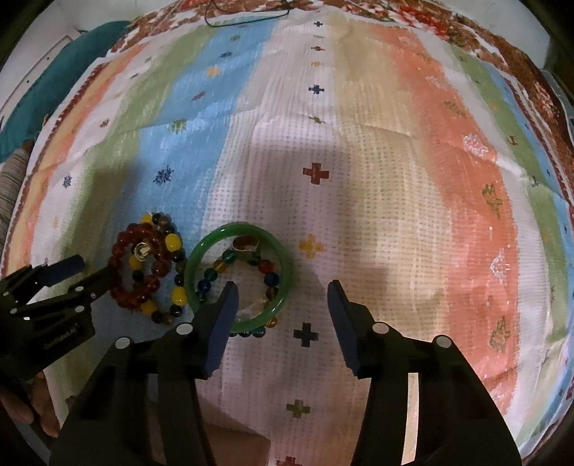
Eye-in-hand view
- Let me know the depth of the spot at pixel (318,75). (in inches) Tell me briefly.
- Looking through the camera, the spot at pixel (318,75) is about 8.0 in away.
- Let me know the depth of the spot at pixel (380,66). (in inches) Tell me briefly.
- Looking through the camera, the spot at pixel (380,66) is about 8.3 in away.
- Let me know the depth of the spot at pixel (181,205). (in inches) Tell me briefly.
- Looking through the camera, the spot at pixel (181,205) is about 6.4 in away.
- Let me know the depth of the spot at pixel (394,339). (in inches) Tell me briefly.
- Looking through the camera, the spot at pixel (394,339) is about 2.7 in away.
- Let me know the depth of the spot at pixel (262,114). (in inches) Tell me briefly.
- Looking through the camera, the spot at pixel (262,114) is about 7.3 in away.
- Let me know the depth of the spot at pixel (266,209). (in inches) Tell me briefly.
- Looking through the camera, the spot at pixel (266,209) is about 6.1 in away.
